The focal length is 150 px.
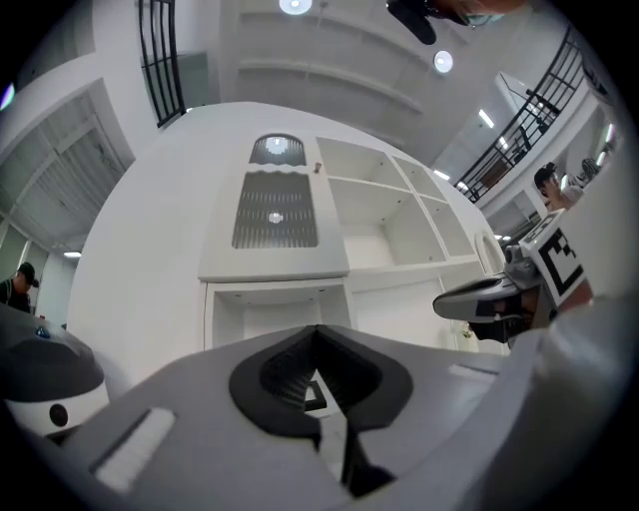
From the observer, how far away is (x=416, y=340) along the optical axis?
50.5cm

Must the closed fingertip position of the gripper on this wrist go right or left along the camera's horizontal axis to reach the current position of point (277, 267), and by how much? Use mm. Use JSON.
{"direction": "left", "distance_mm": 81}

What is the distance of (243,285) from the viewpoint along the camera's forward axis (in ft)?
0.83

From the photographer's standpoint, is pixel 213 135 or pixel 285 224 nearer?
pixel 285 224

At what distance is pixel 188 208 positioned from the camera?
1.754 ft

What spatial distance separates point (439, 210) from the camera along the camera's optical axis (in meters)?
0.63

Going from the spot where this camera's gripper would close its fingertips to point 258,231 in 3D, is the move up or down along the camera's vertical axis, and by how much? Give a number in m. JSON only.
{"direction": "up", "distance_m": 0.099}

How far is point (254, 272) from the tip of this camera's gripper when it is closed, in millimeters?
186

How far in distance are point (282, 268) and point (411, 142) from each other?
5033 millimetres

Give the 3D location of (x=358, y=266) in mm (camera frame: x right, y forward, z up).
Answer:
(166, 592, -56)

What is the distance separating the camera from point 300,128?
1095 millimetres

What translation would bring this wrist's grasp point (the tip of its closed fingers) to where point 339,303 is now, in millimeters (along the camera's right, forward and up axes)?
(40, 205, -57)

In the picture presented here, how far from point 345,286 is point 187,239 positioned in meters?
0.61

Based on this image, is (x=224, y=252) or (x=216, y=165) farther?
(x=216, y=165)

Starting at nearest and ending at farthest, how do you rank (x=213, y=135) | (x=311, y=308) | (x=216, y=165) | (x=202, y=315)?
(x=202, y=315) < (x=311, y=308) < (x=216, y=165) < (x=213, y=135)

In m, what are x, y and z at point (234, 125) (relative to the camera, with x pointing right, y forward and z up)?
(-0.710, 0.951, 1.091)

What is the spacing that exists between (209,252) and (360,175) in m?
0.81

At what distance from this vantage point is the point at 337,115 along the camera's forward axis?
3.36 meters

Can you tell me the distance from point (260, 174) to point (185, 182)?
1.973 ft

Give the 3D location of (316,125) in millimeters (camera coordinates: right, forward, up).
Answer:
(-16, 1210, 1252)

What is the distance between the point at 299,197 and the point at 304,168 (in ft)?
0.41

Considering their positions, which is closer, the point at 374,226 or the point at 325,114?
the point at 374,226

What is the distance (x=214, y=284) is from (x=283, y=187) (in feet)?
0.91

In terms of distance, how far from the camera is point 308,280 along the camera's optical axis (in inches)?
11.18

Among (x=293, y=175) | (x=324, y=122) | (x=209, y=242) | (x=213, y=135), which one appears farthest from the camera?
(x=324, y=122)

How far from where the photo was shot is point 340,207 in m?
0.56

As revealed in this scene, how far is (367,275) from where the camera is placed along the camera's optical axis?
340 millimetres
